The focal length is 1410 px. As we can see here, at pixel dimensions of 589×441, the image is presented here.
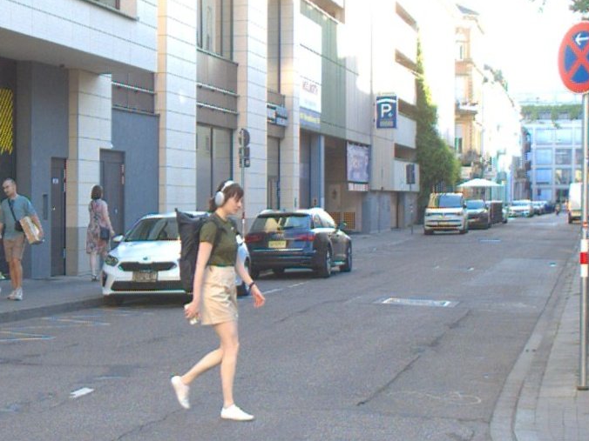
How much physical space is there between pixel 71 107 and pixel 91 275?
10.5 ft

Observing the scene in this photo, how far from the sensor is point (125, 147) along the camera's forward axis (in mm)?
30432

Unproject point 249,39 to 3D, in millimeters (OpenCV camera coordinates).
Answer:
(-1321, -5058, 41408)

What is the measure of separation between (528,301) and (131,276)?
7.61m

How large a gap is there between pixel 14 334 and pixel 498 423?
8493 mm

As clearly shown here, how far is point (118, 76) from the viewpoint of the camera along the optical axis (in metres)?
27.9

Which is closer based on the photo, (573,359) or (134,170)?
(573,359)

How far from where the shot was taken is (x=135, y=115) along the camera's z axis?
31445 millimetres

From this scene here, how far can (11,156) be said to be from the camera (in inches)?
991

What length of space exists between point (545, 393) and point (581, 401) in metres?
0.62

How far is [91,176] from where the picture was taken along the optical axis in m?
27.7

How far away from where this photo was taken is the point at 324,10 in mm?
58806

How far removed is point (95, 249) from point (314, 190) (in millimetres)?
28700

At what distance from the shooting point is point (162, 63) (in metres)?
28.3

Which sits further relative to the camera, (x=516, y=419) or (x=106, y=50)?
(x=106, y=50)

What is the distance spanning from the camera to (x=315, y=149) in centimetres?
5478

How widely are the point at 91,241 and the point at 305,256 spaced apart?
498 cm

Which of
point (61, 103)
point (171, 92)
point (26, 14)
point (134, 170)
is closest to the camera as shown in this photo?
point (26, 14)

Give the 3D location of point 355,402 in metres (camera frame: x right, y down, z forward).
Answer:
(0.50, 1.48, 12.15)

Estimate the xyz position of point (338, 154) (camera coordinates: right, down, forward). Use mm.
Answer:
(1975, -2910, 65503)

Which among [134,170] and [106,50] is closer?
[106,50]

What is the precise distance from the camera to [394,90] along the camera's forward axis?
2874 inches

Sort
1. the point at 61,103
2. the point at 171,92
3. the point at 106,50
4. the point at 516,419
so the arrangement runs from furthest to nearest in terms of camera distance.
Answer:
the point at 171,92 > the point at 61,103 > the point at 106,50 > the point at 516,419
